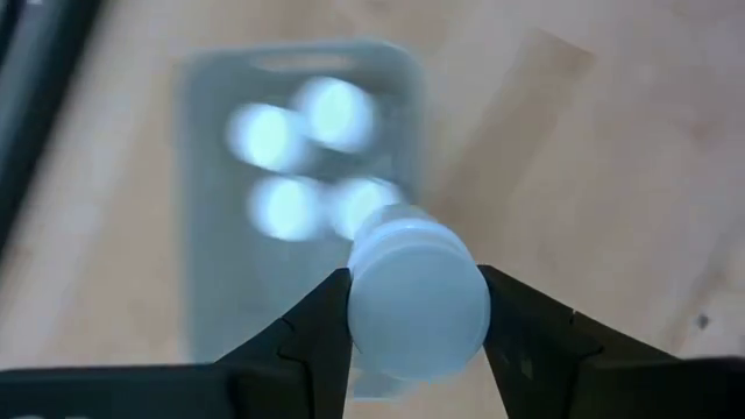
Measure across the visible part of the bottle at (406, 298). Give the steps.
Physical size ≈ 3.3 cm
Edge pixels: (349, 303), (488, 291)
Size in the image = √((488 − 349)² + (303 − 291)²) = 140 px
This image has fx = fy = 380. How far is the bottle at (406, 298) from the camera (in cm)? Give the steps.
Depth = focal length × physical size ÷ size in the image = 380 × 3.3 ÷ 140 = 9.0 cm
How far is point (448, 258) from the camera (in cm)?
8.7
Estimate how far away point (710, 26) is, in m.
0.238
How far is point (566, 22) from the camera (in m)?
0.249
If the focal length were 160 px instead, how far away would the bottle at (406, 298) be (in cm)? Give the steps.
Depth = focal length × physical size ÷ size in the image = 160 × 3.3 ÷ 140 = 3.8 cm
